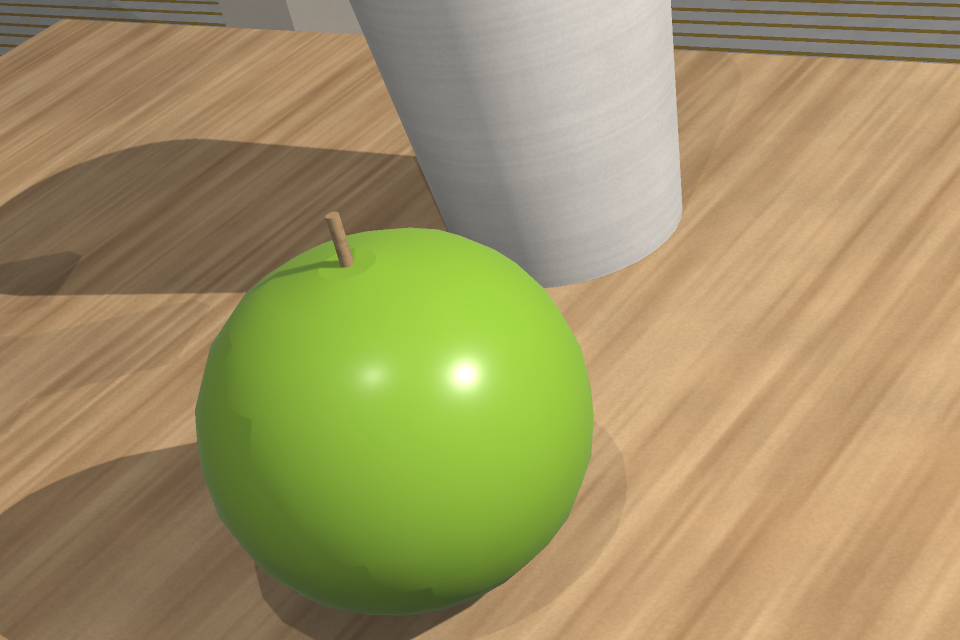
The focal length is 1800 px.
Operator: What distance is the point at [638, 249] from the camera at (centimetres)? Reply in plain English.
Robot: The photo places the point at [638, 249] at a depth of 44.0 centimetres.
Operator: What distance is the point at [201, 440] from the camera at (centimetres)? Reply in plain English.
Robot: The camera is separated from the point at [201, 440] by 32.7 centimetres.
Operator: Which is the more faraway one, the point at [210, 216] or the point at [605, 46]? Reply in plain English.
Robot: Depth comparison of the point at [210, 216] and the point at [605, 46]: the farther is the point at [210, 216].
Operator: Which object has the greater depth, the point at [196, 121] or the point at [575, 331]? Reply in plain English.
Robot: Of the two, the point at [196, 121] and the point at [575, 331], the farther is the point at [196, 121].
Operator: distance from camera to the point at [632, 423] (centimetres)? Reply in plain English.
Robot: Measured from the camera, the point at [632, 423] is 38.3 centimetres away.
